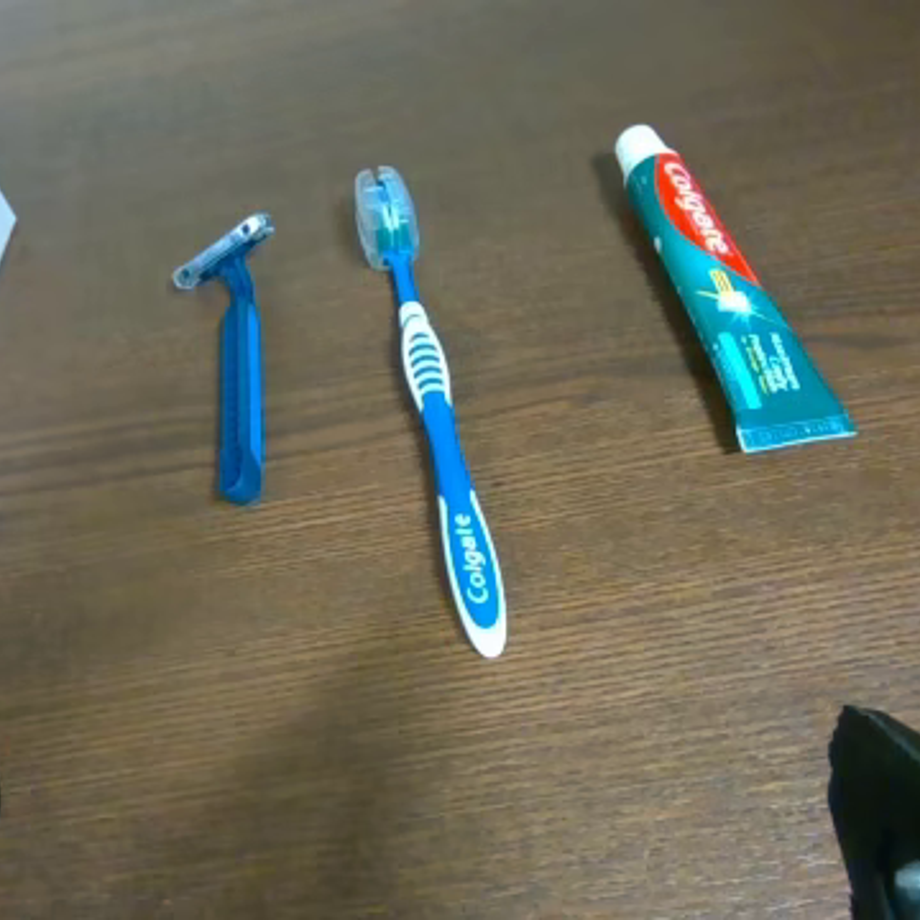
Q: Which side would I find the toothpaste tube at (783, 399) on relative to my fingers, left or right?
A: right
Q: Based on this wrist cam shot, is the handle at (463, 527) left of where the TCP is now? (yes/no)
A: no
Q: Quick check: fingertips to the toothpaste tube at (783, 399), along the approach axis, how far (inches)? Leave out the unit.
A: 6
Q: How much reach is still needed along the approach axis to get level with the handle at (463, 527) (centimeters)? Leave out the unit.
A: 13
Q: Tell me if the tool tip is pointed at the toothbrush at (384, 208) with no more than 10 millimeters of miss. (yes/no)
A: no
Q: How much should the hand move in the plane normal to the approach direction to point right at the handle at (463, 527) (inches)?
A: 1 to the right, 2 down
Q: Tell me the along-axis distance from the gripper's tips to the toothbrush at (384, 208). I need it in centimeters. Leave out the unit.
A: 24
